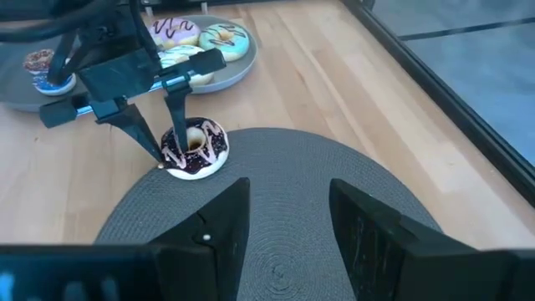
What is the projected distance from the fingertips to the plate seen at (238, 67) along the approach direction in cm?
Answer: 34.8
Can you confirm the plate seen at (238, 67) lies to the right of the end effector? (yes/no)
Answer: no
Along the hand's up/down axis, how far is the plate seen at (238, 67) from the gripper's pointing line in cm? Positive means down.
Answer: -2.8
